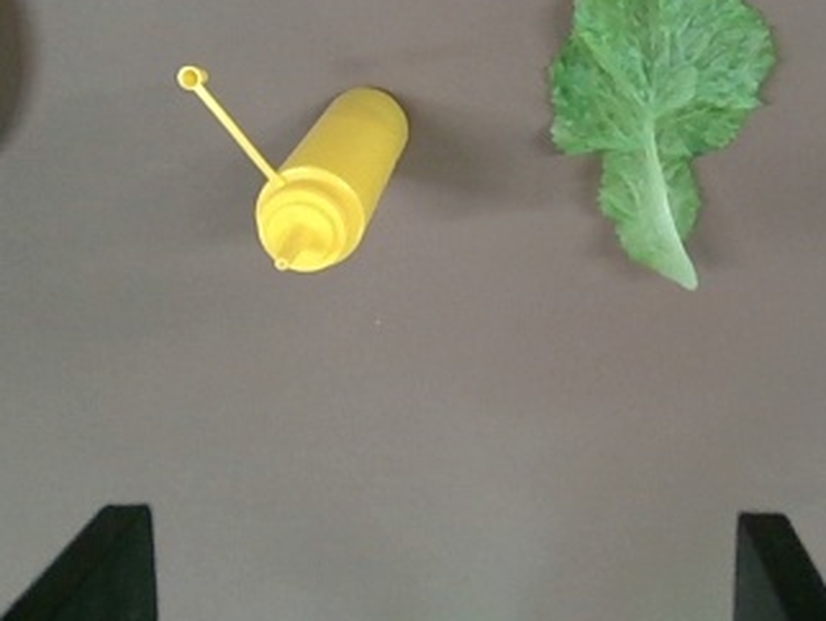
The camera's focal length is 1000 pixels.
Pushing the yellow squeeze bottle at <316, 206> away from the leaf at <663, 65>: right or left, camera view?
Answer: Left.
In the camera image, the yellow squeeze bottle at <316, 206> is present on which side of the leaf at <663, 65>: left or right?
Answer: Left.
